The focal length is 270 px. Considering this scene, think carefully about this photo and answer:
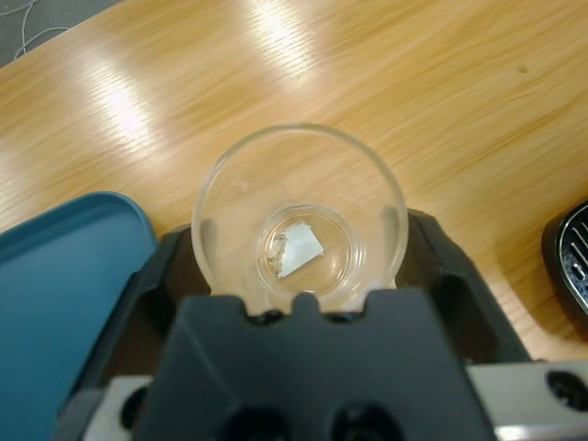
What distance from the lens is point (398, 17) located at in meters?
0.206

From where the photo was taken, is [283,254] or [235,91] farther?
[235,91]

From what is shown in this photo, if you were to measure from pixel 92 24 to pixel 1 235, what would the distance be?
0.612ft

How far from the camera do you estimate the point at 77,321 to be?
171mm

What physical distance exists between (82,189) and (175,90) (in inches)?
3.85

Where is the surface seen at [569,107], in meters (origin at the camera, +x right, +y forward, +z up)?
(0.188, 0.183, 0.091)

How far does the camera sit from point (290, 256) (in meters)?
0.168

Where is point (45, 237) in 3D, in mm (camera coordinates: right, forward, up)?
(-172, 182, 1)

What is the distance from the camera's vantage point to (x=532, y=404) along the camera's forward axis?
43mm

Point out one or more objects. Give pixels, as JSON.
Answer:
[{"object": "small clear glass", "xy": [298, 216]}]

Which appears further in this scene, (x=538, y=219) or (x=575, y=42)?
(x=575, y=42)

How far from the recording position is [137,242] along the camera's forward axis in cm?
17.9

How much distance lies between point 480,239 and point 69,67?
33.2cm

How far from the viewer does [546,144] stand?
0.179 metres

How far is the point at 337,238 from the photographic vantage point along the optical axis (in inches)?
6.69

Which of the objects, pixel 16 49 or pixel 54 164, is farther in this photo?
pixel 16 49

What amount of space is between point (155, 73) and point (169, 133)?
0.181 feet

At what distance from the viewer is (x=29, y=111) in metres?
0.207
